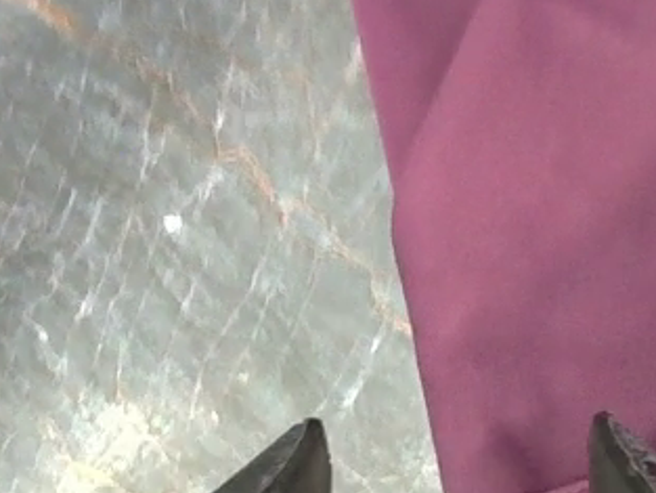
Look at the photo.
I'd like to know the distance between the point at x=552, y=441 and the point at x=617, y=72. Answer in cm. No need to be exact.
7
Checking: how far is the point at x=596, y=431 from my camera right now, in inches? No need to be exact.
5
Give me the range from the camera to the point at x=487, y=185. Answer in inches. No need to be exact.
7
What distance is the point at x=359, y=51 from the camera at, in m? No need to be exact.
0.24
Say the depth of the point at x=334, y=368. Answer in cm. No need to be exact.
23
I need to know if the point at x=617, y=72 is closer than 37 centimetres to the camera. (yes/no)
yes
